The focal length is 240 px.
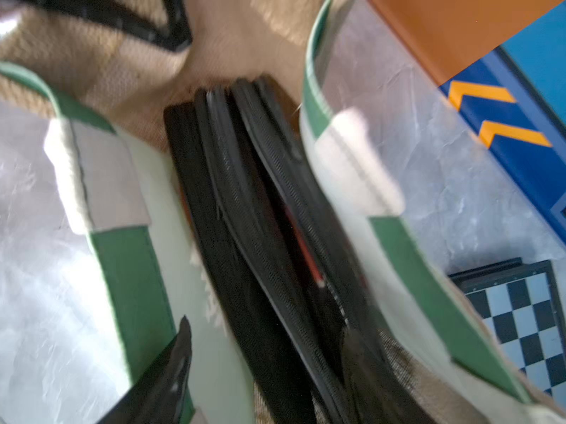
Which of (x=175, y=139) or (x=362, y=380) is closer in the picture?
(x=362, y=380)

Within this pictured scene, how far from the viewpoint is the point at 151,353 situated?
0.08 meters

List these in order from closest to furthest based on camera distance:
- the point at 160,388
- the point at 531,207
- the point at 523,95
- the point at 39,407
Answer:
1. the point at 160,388
2. the point at 39,407
3. the point at 523,95
4. the point at 531,207

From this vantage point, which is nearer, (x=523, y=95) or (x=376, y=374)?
(x=376, y=374)

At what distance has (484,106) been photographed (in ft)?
1.35

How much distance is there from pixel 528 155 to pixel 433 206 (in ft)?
0.63

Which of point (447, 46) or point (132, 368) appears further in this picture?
point (447, 46)

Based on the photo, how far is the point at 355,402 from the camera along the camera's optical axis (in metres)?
0.09

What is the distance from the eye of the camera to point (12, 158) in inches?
10.34

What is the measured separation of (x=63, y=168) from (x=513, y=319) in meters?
0.50

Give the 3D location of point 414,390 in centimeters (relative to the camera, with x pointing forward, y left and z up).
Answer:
(17.9, -9.3, -11.9)

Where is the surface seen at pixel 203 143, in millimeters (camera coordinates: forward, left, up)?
(159, 54, 44)

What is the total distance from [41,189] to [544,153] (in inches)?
28.44

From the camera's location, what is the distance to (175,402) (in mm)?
79

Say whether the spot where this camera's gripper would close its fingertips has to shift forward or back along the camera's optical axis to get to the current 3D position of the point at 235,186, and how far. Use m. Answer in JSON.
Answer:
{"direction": "forward", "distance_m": 0.059}

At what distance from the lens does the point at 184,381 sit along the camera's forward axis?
8.4 centimetres

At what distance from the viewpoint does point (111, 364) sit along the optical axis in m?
0.27

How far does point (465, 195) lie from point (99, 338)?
549mm

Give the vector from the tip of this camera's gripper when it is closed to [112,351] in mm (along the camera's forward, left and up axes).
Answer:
(179, 200, -107)

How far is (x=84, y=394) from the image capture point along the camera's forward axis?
0.871ft

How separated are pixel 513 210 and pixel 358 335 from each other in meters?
0.48

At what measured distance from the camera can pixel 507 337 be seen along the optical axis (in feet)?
1.14

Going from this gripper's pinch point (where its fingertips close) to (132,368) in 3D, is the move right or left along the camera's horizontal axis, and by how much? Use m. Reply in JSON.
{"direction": "left", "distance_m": 0.040}

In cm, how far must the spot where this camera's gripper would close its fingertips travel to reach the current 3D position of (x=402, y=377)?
13.7

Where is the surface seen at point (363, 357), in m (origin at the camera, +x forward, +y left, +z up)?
(0.081, -0.026, -0.045)

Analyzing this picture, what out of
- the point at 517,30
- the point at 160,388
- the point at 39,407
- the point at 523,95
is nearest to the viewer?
the point at 160,388

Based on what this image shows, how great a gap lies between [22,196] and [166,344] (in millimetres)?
328
